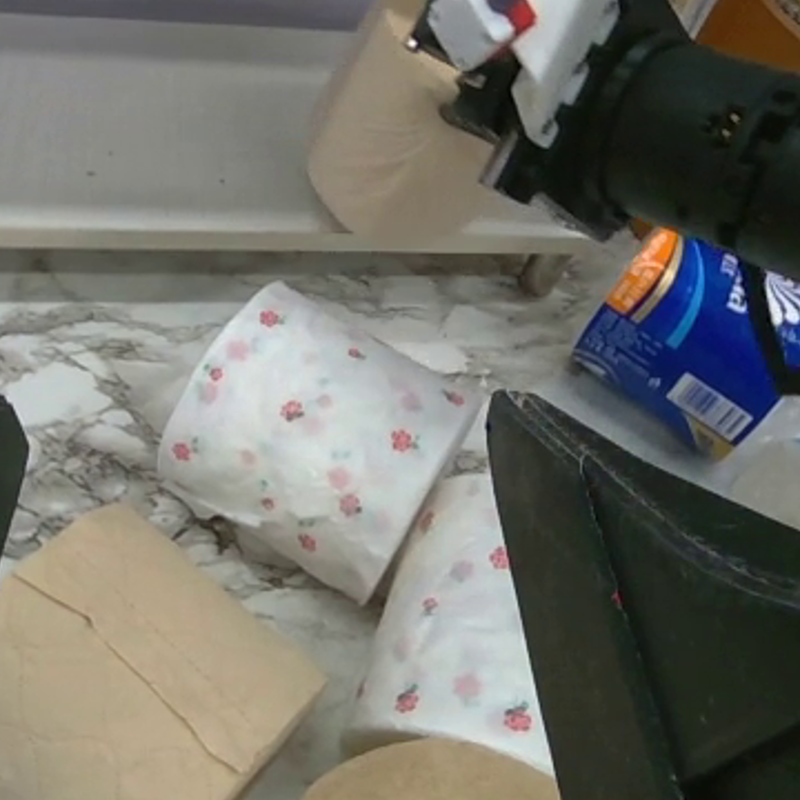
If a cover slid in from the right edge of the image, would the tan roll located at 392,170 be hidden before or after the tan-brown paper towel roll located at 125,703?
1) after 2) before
2)
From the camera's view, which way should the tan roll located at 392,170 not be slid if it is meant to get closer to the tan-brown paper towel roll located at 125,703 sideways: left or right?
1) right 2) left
1)
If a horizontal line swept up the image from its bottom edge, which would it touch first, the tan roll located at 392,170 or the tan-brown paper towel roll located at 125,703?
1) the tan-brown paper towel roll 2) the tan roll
1)
